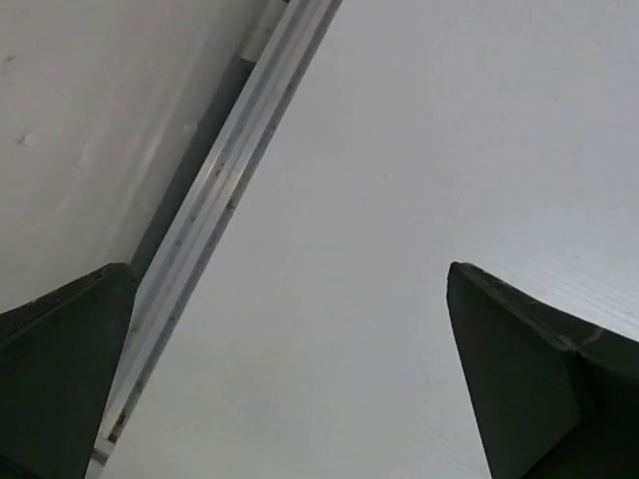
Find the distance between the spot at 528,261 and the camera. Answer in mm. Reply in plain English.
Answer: 415 millimeters from the camera.
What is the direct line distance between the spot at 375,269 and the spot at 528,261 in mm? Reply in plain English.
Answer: Somewhere around 118 millimeters.
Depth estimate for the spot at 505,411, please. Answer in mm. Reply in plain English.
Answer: It's roughly 107 millimeters from the lens.
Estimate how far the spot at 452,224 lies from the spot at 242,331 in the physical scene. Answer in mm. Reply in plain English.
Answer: They're about 188 millimeters apart.
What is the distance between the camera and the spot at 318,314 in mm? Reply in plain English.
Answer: 422 millimeters or so.
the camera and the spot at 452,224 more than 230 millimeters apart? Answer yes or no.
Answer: Yes
